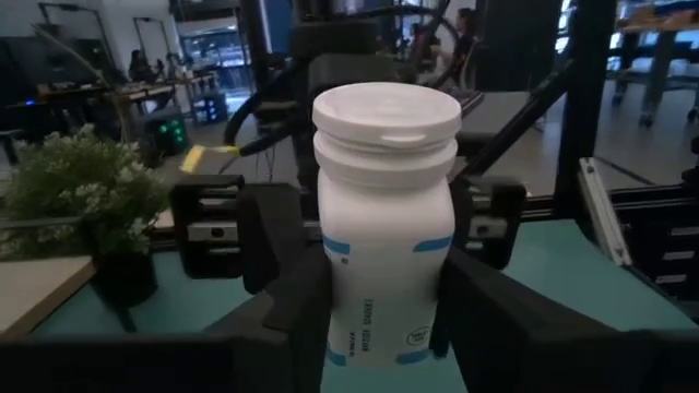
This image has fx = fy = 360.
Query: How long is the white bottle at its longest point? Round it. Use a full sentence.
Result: The longest visible dimension of the white bottle is 0.08 m.
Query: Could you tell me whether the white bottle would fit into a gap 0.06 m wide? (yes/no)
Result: Yes
